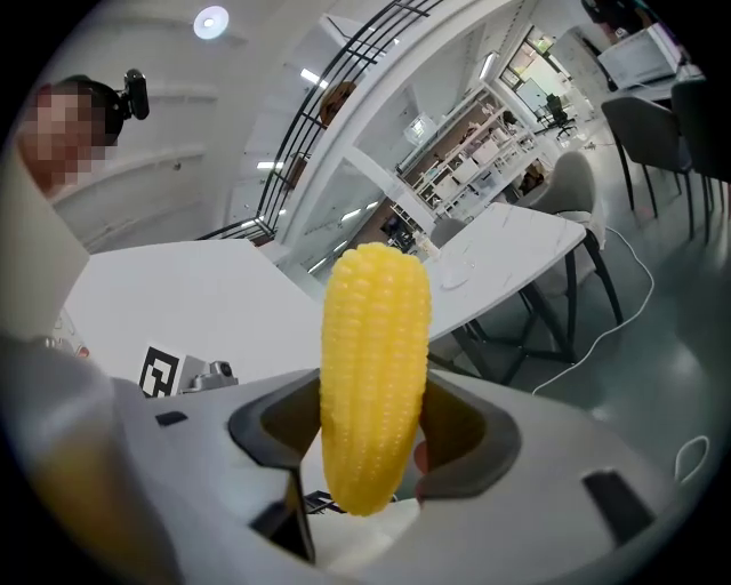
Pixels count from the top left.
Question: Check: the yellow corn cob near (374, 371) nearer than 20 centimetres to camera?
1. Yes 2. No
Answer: 1. Yes

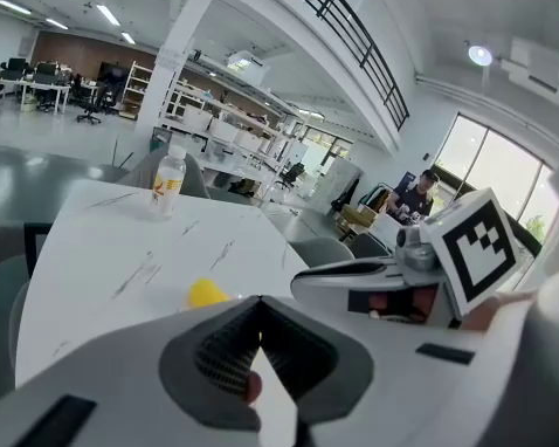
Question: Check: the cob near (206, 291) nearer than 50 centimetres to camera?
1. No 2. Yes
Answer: 2. Yes

